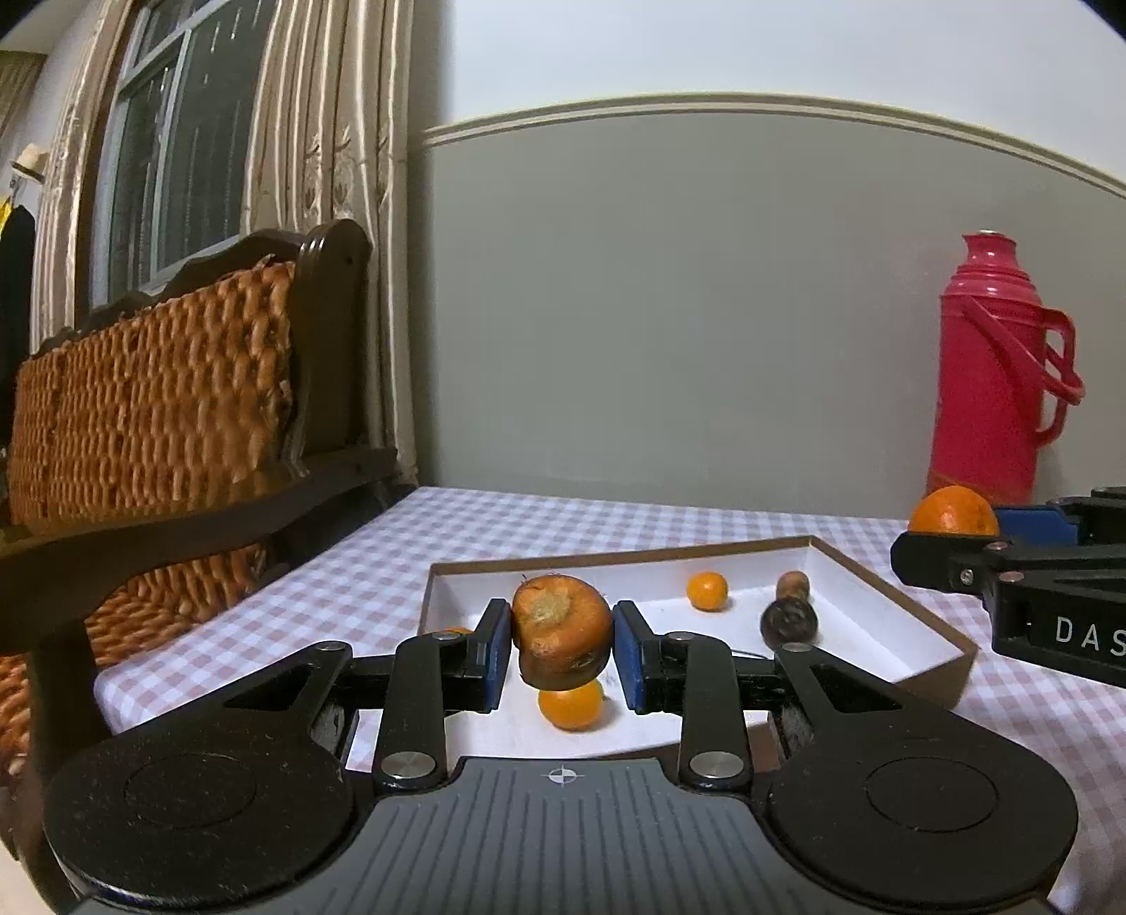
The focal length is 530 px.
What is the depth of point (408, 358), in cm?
72.0
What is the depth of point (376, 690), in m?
0.09
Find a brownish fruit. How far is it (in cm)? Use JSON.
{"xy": [561, 621], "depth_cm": 13.9}
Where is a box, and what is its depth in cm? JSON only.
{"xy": [873, 627], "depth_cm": 33.8}
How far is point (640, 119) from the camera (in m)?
0.58
